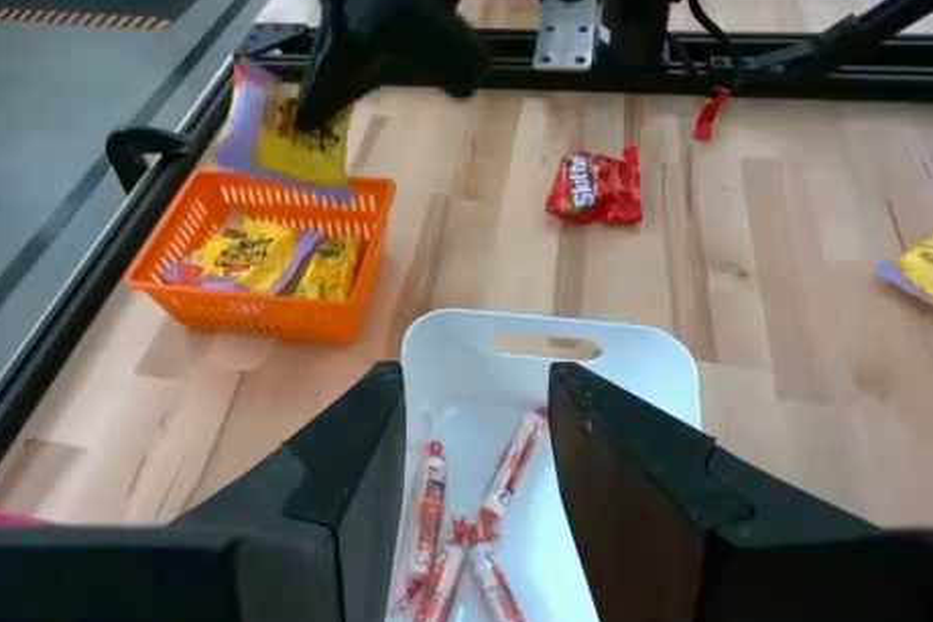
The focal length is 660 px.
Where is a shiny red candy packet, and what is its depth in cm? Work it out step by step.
Position in the image: (596, 196)
Edge pixels: (553, 185), (639, 185)
Apparent span = 639 − 553 = 86 px
Actual span ≈ 6.2 cm
Depth = focal length × actual span / apparent span = 660 × 6.2 / 86 = 47.6 cm
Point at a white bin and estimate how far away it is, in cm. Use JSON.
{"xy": [474, 383], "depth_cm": 36.8}
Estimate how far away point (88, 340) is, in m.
0.45
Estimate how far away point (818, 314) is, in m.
0.41
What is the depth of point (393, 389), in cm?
9.4
